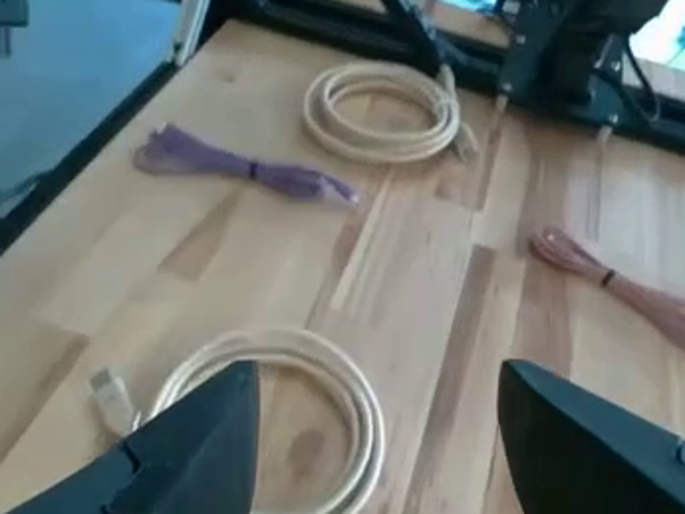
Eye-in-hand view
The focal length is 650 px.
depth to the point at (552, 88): 66 centimeters.
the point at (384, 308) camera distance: 47 centimeters.
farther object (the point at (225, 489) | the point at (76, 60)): The point at (76, 60).
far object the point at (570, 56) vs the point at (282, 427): The point at (570, 56).
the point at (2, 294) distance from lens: 43 centimeters.
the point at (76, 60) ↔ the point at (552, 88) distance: 48 centimeters.
